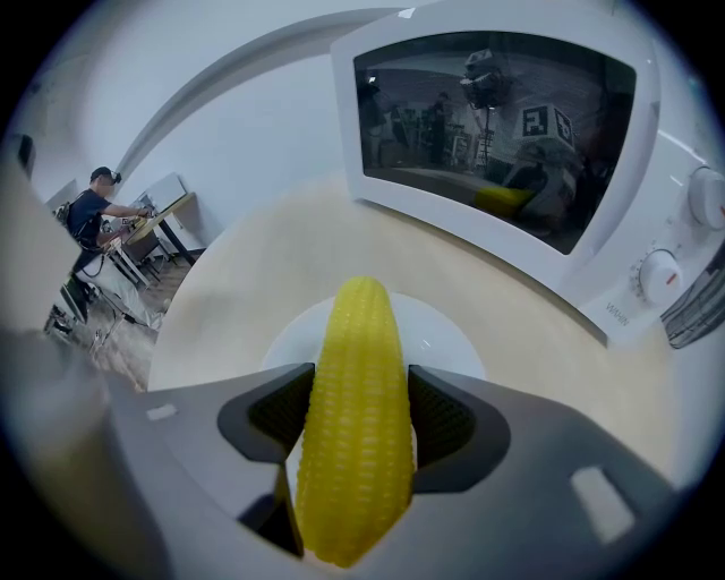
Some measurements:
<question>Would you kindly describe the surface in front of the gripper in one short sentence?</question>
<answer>It is a light-coloured tabletop with a rounded edge.</answer>
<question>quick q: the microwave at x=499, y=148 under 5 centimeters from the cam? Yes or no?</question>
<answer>No.</answer>
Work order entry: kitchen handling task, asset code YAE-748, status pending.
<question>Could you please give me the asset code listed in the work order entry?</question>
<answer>YAE-748</answer>
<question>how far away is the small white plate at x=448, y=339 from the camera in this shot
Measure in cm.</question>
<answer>11.3</answer>
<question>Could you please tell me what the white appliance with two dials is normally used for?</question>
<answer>Heating or cooking food</answer>
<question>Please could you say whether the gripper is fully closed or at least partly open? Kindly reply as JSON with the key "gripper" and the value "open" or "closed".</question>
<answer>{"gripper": "open"}</answer>
